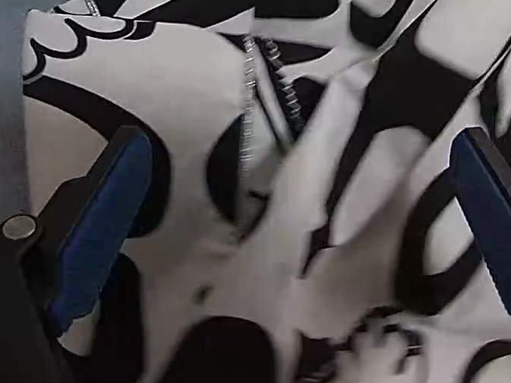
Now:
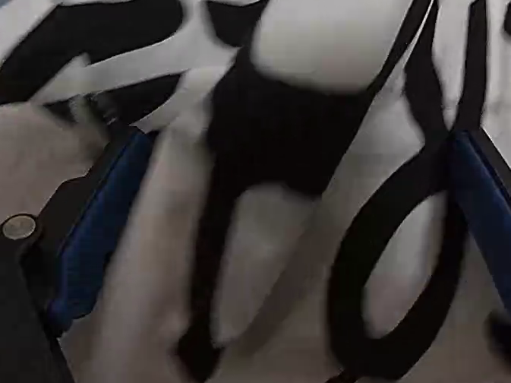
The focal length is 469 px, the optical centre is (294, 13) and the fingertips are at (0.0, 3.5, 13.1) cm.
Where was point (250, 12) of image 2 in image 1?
[377, 22]
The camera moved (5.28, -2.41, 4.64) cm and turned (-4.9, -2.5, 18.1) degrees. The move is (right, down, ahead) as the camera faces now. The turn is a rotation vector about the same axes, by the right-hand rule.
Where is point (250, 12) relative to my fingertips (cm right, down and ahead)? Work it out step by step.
Same point in image 1: (377, 22)
Lens distortion: small
Corrected for the turn = (377, 22) rotated by (4.9, 2.5, -18.1) degrees = (391, -47)
Disparity in x = 391 - 250 = 141 px
Pixels from centre = 391 - 294 = 97 px
Depth = (focal length · move right - pixels from centre · move ahead) / disparity = (469 · 5.28 - 97 · 4.64) / 141 = (2476.32 - 450.08) / 141 = 2026.24 / 141 = 14.4 cm
Right of the camera = (x - centre x) · depth / focal length = (250 - 294) · 14.4 / 469 = -1.4 cm
Down from the camera = (y - centre y) · depth / focal length = (12 - 13) · 14.4 / 469 = 0.0 cm
Offset = (right, down, depth) - fingertips = (-1.4, 0.0, 14.4) - (0.0, 3.5, 13.1) = (-1.4, -3.5, 1.3) cm
Between the fingers? no
